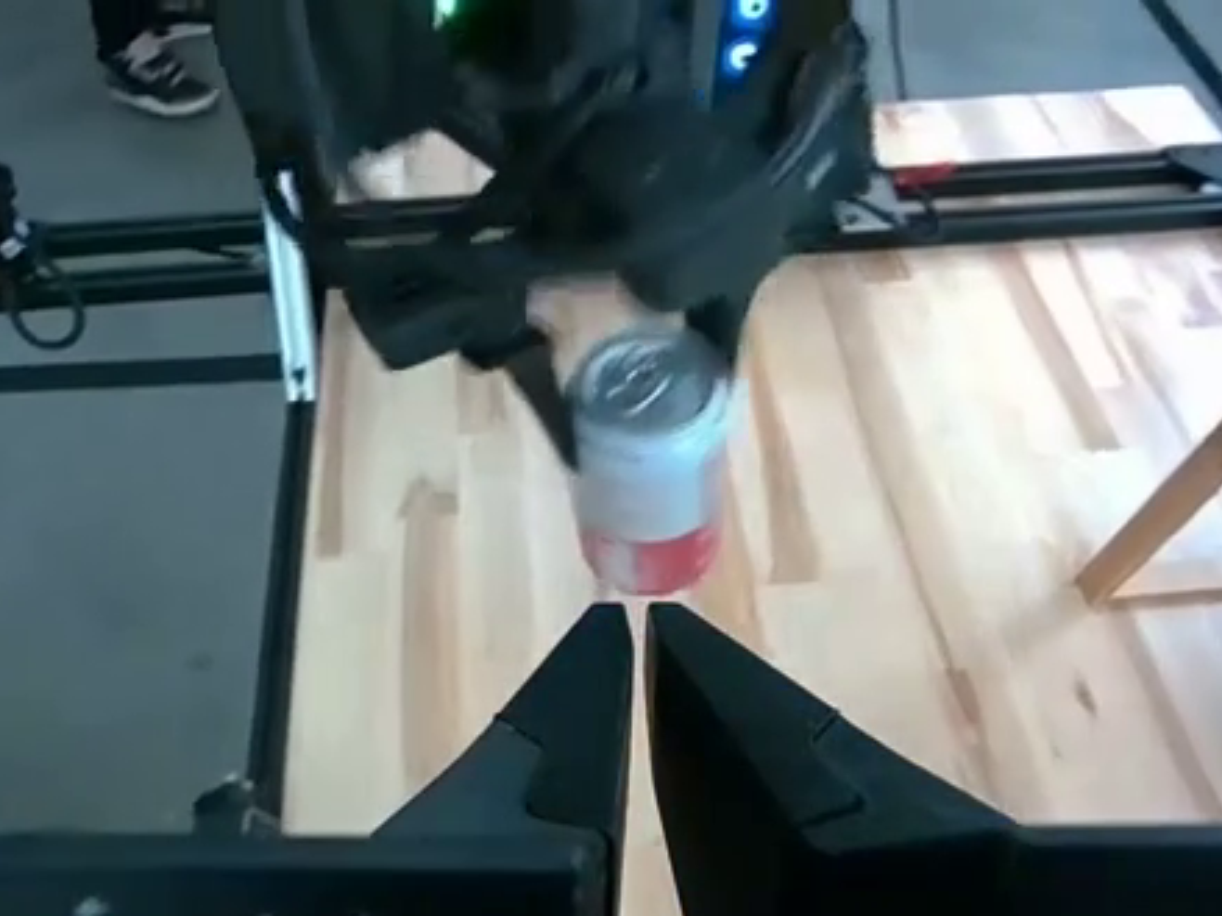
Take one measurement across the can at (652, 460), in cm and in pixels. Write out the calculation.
Actual span ≈ 5.4 cm
Endpoints: (580, 460), (722, 460)
Span in pixels = 722 − 580 = 142 px
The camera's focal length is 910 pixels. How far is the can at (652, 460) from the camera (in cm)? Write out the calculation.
Depth = focal length × actual span ÷ span in pixels = 910 × 5.4 ÷ 142 = 34.6 cm
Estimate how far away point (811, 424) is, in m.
0.616
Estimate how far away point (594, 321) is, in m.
0.673
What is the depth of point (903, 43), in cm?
234.9
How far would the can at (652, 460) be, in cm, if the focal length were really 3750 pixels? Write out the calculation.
Depth = focal length × actual span ÷ span in pixels = 3750 × 5.4 ÷ 142 = 142.6 cm
